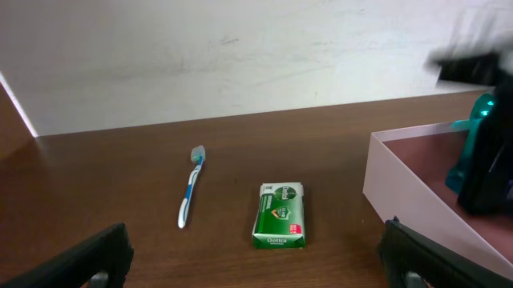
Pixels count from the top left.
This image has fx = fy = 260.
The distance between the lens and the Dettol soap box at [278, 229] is 0.280 meters.
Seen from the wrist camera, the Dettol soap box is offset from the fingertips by 0.023 meters right.
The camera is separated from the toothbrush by 0.460 meters.
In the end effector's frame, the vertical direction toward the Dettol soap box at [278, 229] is down.
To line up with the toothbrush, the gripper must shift left.
